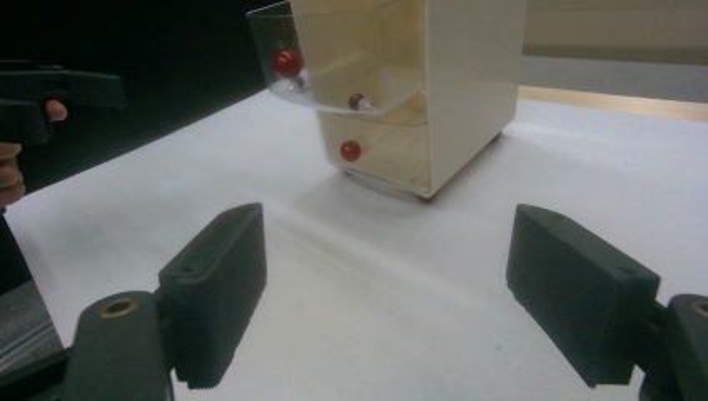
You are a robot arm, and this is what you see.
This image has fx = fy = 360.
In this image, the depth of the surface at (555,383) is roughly 18.5 cm.
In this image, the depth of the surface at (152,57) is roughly 55.1 cm.
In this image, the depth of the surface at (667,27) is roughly 111.6 cm.
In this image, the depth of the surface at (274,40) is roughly 23.7 cm.
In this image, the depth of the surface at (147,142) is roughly 57.1 cm.
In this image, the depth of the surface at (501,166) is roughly 34.5 cm.
